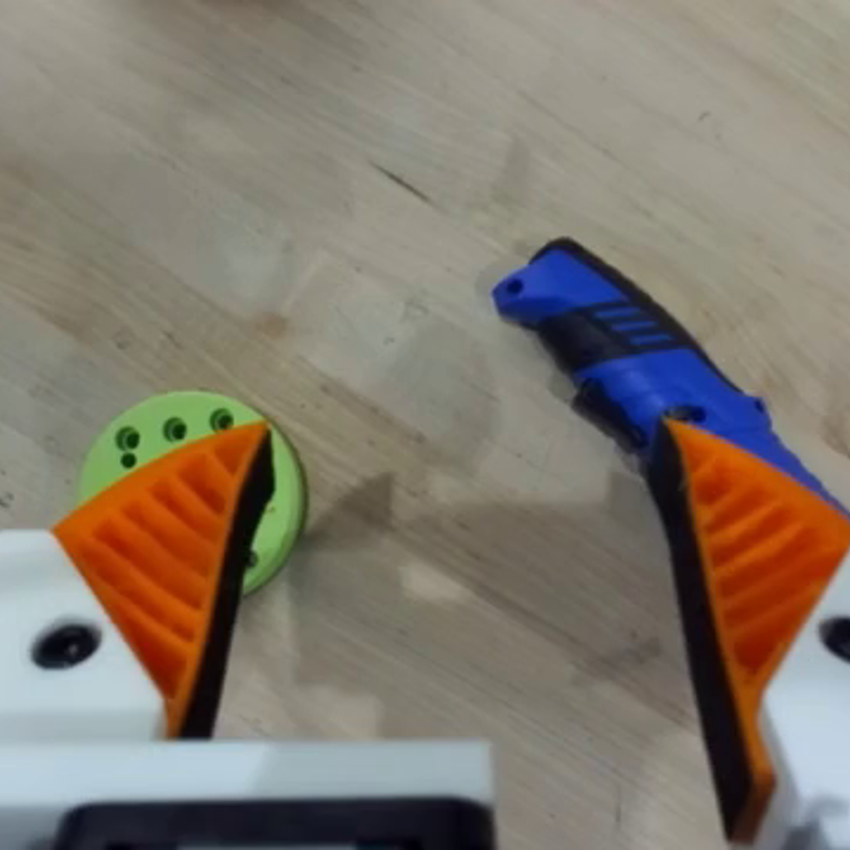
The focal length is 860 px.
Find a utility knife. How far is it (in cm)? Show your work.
Pixel: (645, 374)
Edges: (621, 442), (705, 352)
Span in pixels = sqrt((705 - 621)^2 + (442 - 352)^2) = 123 px
True span: about 4.8 cm
Depth = focal length * true span / span in pixels = 860 * 4.8 / 123 = 33.6 cm
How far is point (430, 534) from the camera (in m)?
0.36
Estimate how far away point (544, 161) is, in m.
0.38
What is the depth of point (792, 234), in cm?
37.8
